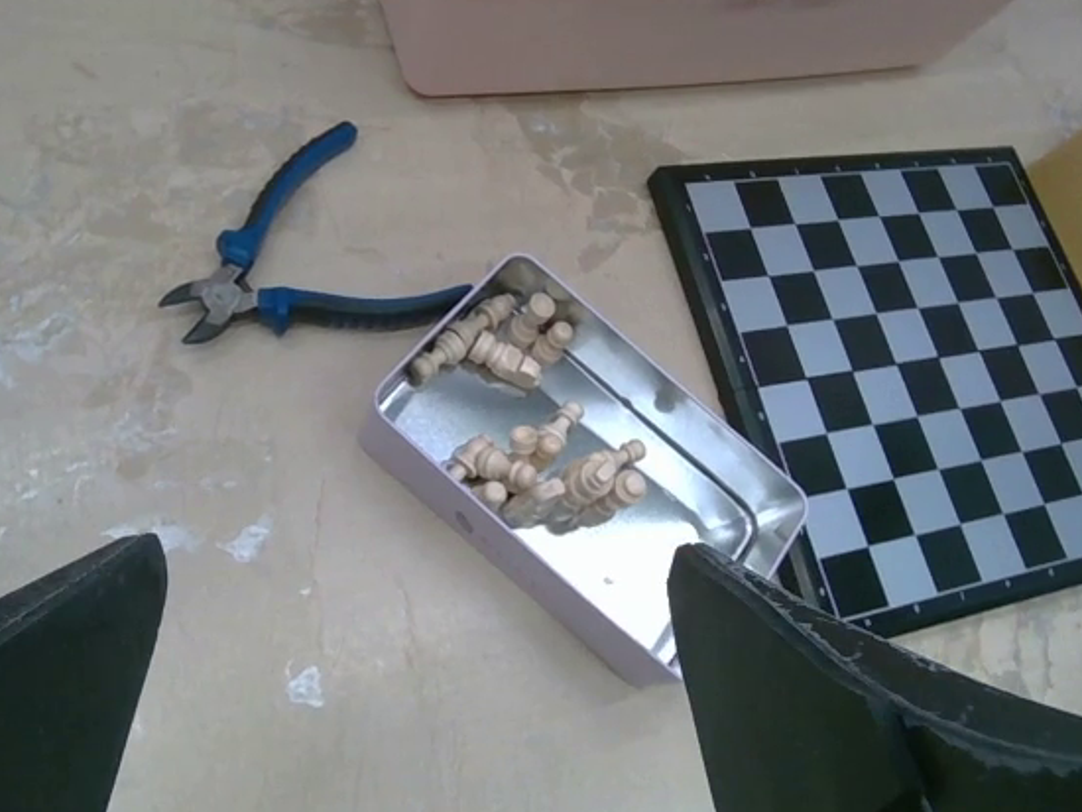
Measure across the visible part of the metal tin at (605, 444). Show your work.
Real size ≈ 12.5 cm
Edge pixels: (500, 565), (666, 375)
Apparent size = √((666 − 500)² + (565 − 375)²) = 252 px
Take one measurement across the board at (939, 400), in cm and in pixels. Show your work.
Real size ≈ 28.0 cm
Edge pixels: (857, 158), (1007, 601)
Apparent size = √((1007 − 857)² + (601 − 158)²) = 468 px
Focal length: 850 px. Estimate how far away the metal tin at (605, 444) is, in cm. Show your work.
Depth = focal length × real size / apparent size = 850 × 12.5 / 252 = 42.2 cm
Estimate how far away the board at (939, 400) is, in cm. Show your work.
Depth = focal length × real size / apparent size = 850 × 28.0 / 468 = 50.9 cm
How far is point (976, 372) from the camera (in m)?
0.502
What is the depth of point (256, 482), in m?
0.397
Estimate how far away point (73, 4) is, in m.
0.459
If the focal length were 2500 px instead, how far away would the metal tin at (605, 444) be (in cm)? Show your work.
Depth = focal length × real size / apparent size = 2500 × 12.5 / 252 = 124.0 cm
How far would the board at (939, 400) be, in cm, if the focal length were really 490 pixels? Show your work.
Depth = focal length × real size / apparent size = 490 × 28.0 / 468 = 29.3 cm
